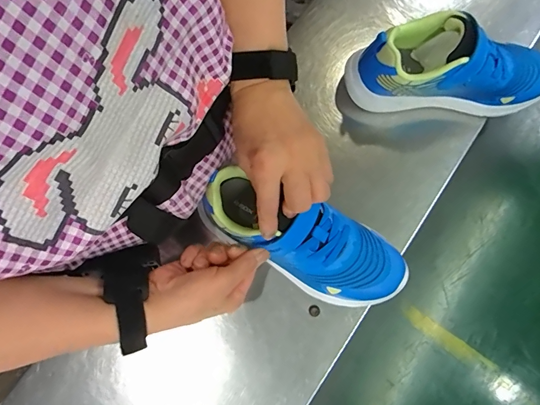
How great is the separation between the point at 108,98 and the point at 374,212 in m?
0.331

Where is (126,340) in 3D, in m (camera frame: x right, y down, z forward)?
(-0.119, 0.115, 0.315)

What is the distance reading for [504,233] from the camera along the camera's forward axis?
1.558 feet

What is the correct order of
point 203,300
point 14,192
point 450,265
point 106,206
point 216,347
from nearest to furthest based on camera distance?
1. point 14,192
2. point 106,206
3. point 203,300
4. point 216,347
5. point 450,265

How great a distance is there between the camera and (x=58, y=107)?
0.185 m

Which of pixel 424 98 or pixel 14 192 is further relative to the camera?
pixel 424 98

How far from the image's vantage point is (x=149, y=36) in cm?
21.5

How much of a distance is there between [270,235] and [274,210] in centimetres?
3.1

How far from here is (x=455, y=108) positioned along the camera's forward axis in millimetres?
467

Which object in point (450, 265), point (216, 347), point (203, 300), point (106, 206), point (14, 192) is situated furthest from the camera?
point (450, 265)

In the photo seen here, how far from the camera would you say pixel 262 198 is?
0.312m

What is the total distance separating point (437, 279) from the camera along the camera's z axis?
0.460 metres

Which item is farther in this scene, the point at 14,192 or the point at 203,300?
the point at 203,300

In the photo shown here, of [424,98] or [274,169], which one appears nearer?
[274,169]

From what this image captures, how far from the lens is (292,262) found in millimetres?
386

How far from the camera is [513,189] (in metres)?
0.489

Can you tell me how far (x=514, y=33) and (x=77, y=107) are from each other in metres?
0.554

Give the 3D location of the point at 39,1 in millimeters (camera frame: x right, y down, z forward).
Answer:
(-100, -87, 164)

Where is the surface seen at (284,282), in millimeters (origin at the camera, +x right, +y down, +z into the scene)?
(15, 90, 433)

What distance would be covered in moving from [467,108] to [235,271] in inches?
13.30

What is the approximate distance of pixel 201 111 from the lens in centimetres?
28.3

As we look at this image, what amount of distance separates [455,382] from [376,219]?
0.647ft

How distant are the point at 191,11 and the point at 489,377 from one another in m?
0.466
